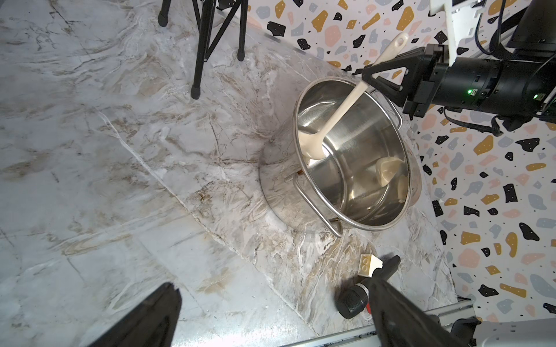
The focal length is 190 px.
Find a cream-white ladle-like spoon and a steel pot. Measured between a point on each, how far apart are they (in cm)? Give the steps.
Cream-white ladle-like spoon: pixel (309, 140), depth ≈ 40.9 cm
Steel pot: pixel (302, 194), depth ≈ 29.6 cm
Difference in the image plane ≈ 10.4 cm
Depth difference = 40.9 - 29.6 = 11.3 cm
Straight-line distance = √(difference in the image plane² + depth difference²) = √(10.4² + 11.3²) = 15.4 cm
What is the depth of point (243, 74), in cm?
48.0
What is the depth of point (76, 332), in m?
0.24
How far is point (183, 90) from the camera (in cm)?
39.9
